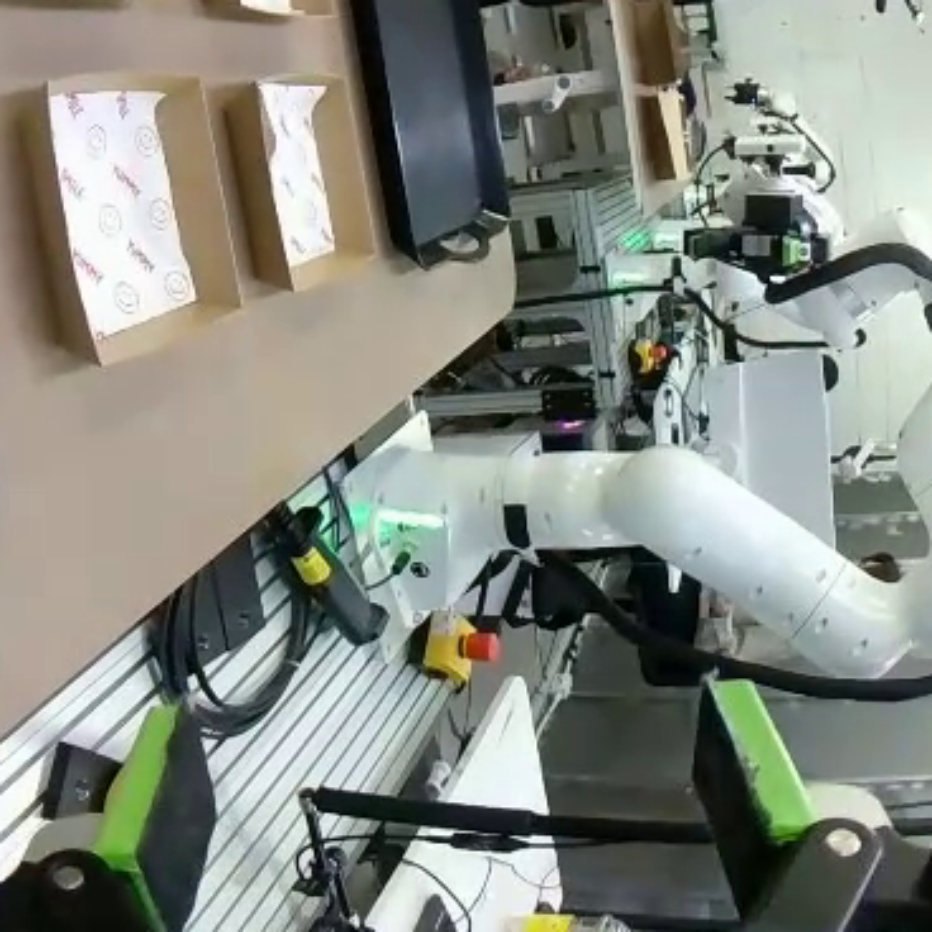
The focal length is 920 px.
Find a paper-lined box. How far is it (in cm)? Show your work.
Position in the image: (315, 191)
Opposite edges: (282, 79), (320, 281)
Apparent size = sqrt((320 - 282)**2 + (281 - 79)**2) = 206 px
True size ~ 15.3 cm
Distance from the camera = focal length * true size / apparent size = 920 * 15.3 / 206 = 68.3 cm
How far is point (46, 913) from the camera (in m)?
0.086
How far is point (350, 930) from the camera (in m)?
0.821
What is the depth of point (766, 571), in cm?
91.6
